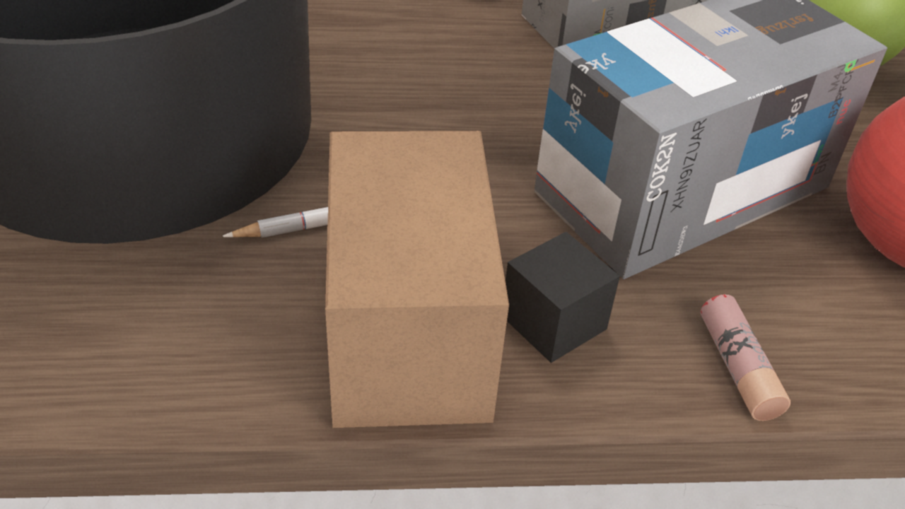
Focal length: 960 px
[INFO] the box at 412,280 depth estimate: 29.8cm.
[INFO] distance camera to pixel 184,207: 39.1cm.
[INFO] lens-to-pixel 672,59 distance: 37.4cm.
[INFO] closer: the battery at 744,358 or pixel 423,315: Pixel 423,315.
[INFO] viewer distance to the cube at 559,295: 34.2cm.
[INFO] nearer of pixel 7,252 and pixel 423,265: Pixel 423,265.
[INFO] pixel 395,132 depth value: 35.3cm.
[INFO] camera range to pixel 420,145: 34.8cm.
